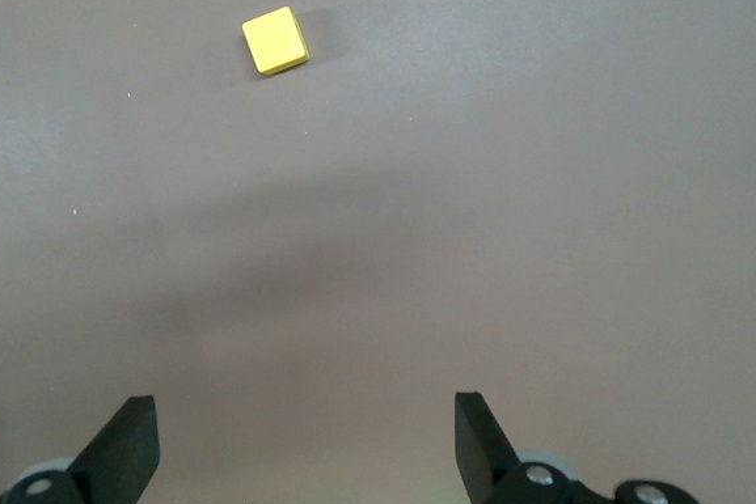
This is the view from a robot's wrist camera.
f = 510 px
Right now, the block located at (274, 33) is 411 mm from the gripper tips.
